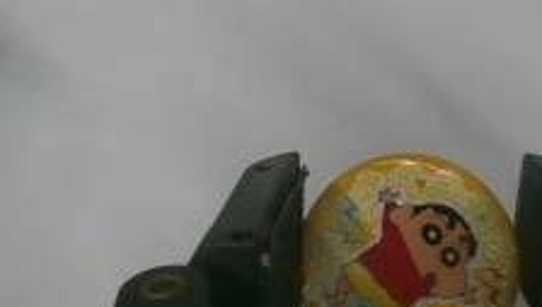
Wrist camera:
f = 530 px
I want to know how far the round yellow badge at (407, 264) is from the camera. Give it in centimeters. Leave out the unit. 8.2
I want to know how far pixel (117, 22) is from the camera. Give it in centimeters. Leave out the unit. 22.2
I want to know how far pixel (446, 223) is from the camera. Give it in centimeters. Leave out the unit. 8.2
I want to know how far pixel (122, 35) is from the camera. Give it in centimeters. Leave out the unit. 21.9
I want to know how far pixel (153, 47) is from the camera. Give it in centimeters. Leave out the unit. 21.5
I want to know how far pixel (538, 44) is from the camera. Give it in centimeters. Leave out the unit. 19.1
